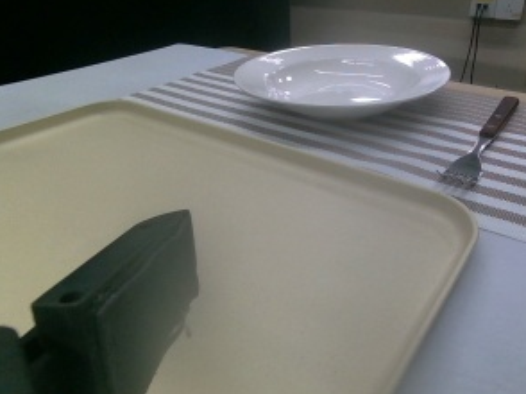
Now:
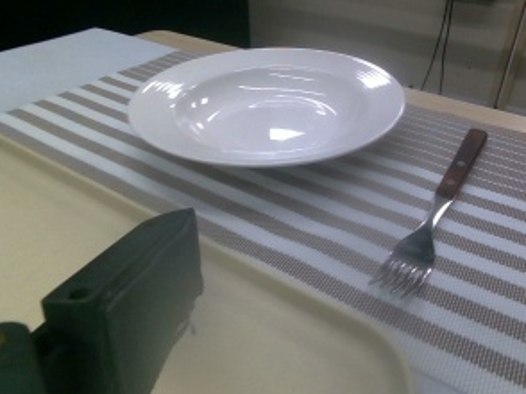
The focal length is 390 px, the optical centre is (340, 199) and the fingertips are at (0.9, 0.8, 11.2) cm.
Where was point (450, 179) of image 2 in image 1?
[491, 125]
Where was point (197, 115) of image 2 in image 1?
[283, 87]
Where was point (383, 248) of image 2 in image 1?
[440, 165]
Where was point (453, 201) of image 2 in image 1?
[493, 140]
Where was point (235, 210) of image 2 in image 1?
[318, 146]
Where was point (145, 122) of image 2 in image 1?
[248, 85]
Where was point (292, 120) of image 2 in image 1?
[357, 91]
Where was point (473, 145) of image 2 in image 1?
[508, 106]
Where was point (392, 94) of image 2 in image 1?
[440, 70]
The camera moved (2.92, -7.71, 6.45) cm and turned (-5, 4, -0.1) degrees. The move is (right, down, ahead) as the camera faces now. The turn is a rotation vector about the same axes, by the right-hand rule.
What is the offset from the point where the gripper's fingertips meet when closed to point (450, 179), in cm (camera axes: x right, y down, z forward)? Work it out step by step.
In image 1: (491, 125)
Lens distortion: small
Corrected for the turn = (491, 125) rotated by (5, -4, 0.1) degrees = (463, 92)
Parallax in y = 92 - 179 = -87 px
Pixels from centre = 92 - 199 = -107 px
Depth = (focal length · move down - pixels from centre · move ahead) / parallax = (390 · (-7.71) - (-107) · 6.45) / (-87) = (-3006.9 - (-690.15)) / (-87) = -2316.75 / (-87) = 26.6 cm
Right of the camera = (x - centre x) · depth / focal length = (450 - 340) · 26.6 / 390 = 7.5 cm
Down from the camera = (y - centre y) · depth / focal length = (179 - 199) · 26.6 / 390 = -1.4 cm
From the fingertips = (right, down, depth) - fingertips = (7.5, -1.4, 26.6) - (0.9, 0.8, 11.2) = (6.6, -2.2, 15.4) cm
Would the fingertips close on that exact spot? no
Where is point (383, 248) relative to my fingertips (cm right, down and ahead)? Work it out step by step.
In image 1: (440, 165)
Lens distortion: small
Corrected for the turn = (440, 165) rotated by (5, -4, 0.1) degrees = (412, 131)
Parallax in y = 131 - 248 = -117 px
Pixels from centre = 131 - 199 = -68 px
Depth = (focal length · move down - pixels from centre · move ahead) / parallax = (390 · (-7.71) - (-68) · 6.45) / (-117) = (-3006.9 - (-438.6)) / (-117) = -2568.3 / (-117) = 22.0 cm
Right of the camera = (x - centre x) · depth / focal length = (383 - 340) · 22.0 / 390 = 2.4 cm
Down from the camera = (y - centre y) · depth / focal length = (248 - 199) · 22.0 / 390 = 2.8 cm
From the fingertips = (right, down, depth) - fingertips = (2.4, 2.8, 22.0) - (0.9, 0.8, 11.2) = (1.5, 2.0, 10.8) cm
Would the fingertips close on that exact spot? no
